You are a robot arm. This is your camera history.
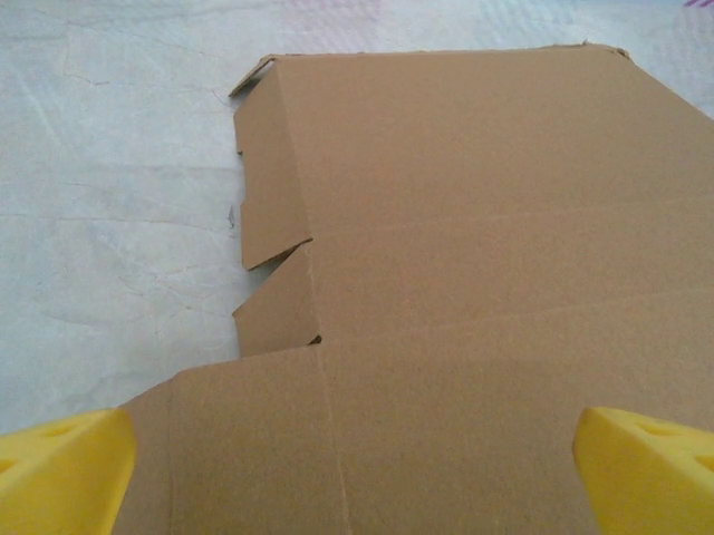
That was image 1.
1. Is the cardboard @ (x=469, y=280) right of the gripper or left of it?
right
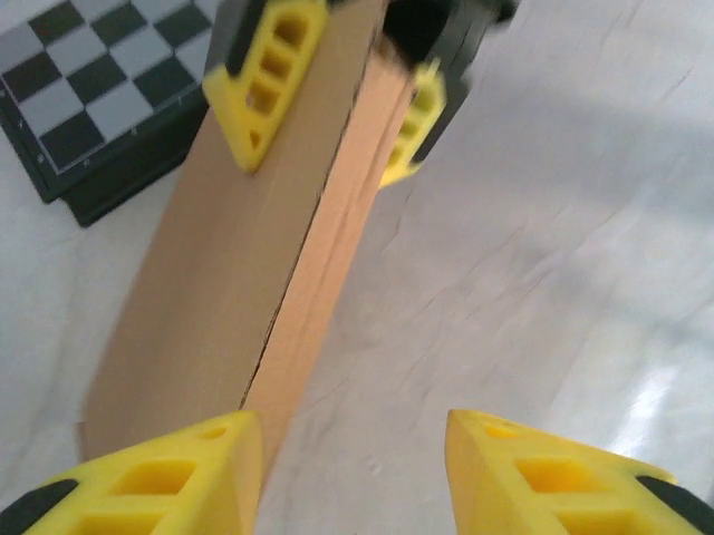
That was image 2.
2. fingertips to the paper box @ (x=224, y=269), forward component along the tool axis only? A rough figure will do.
3 inches
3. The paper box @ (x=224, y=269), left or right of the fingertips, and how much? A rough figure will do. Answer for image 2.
left by 2 inches
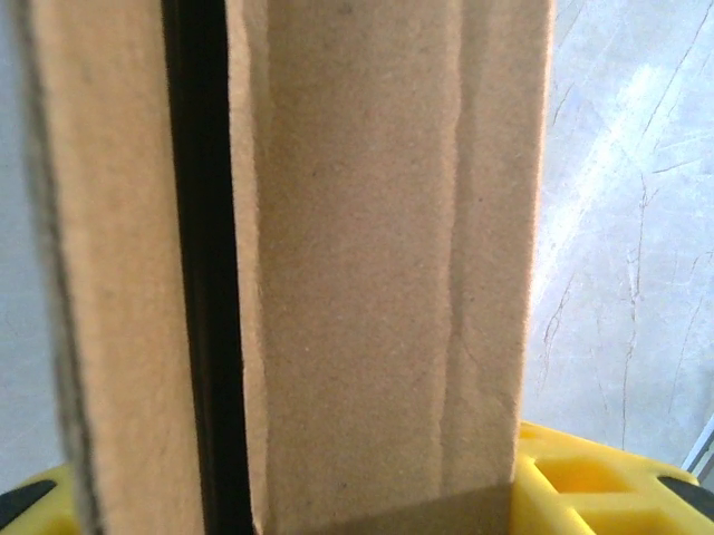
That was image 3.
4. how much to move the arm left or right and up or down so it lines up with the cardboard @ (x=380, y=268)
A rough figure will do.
right by 0 inches, up by 2 inches
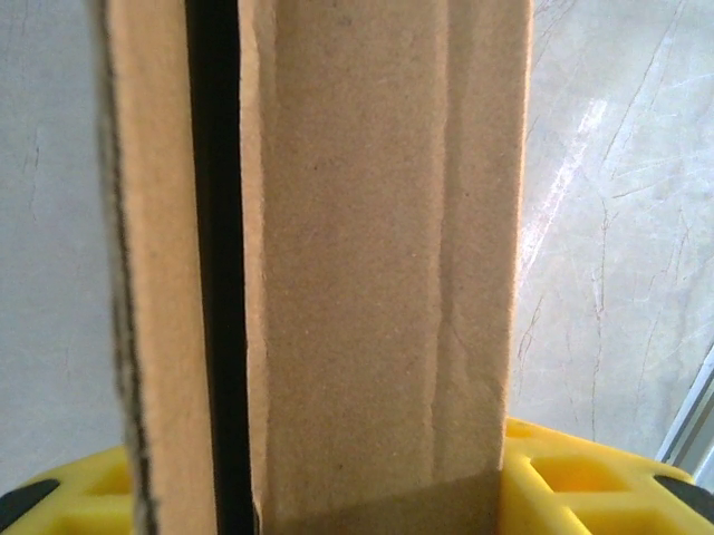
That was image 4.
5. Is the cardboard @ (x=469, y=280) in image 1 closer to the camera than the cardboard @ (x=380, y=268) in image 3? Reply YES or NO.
NO
